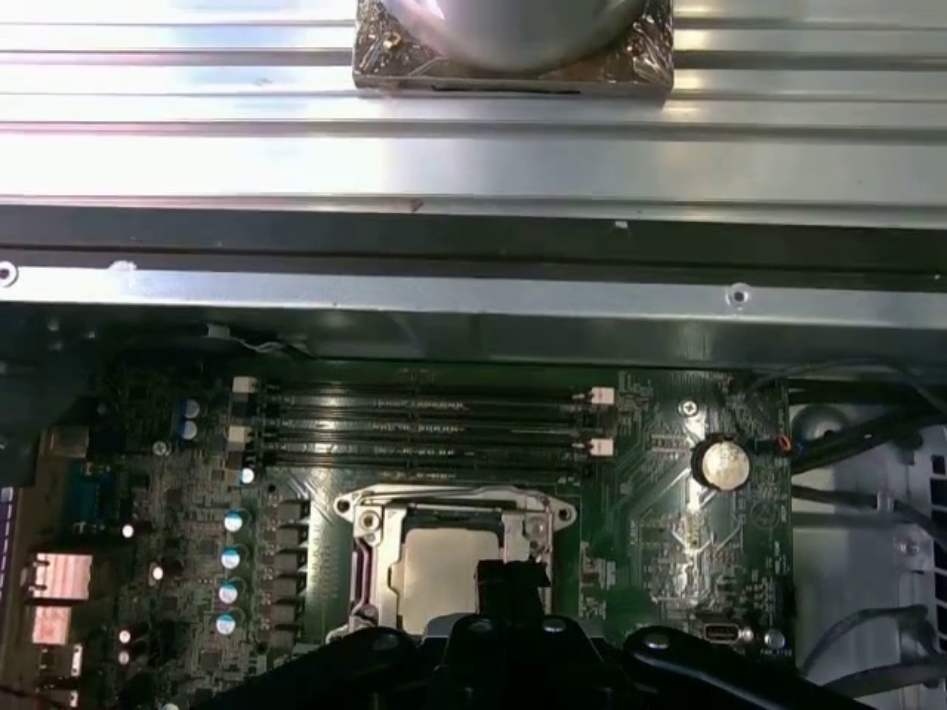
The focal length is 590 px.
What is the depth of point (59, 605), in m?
0.225
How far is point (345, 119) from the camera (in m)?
0.300
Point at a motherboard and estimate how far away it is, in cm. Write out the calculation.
Pixel: (264, 509)
Endpoints: (51, 542), (789, 502)
Size in pixels = √((789 - 51)² + (542 - 502)²) = 739 px
Physical size ≈ 31.0 cm
Depth = focal length · physical size / size in pixels = 590 · 31.0 / 739 = 24.7 cm
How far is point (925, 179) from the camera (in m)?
0.282
